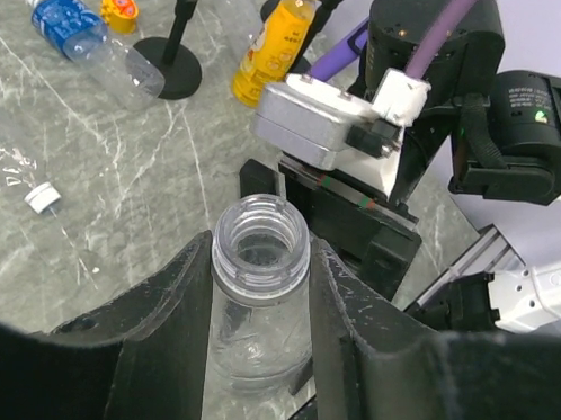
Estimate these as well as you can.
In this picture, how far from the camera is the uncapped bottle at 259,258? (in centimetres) Around 15.2 centimetres.
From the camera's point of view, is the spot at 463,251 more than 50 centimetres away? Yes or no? Yes.
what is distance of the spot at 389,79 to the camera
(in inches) That's 7.2 inches.
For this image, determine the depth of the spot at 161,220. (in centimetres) That's 54.4 centimetres.
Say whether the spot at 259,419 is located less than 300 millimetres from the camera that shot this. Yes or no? No.
